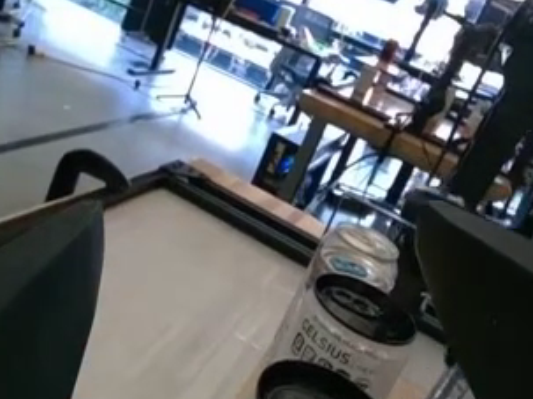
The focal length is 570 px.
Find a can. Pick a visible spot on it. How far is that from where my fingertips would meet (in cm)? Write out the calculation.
Where the fingertips would meet: at (264, 228), depth ≈ 11.0 cm
Can: at (347, 333), depth ≈ 26.9 cm
Forward = object depth - fingertip depth = 26.9 - 11.0 = 15.9 cm
Right of the fingertips ≈ 5.4 cm
Down from the fingertips ≈ 7.8 cm
Straight-line distance = sqrt(forward^2 + right^2 + down^2) = sqrt(15.9^2 + 5.4^2 + 7.8^2) = 18.5 cm
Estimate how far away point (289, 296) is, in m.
0.689
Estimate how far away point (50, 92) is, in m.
3.353
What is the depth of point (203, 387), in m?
0.487
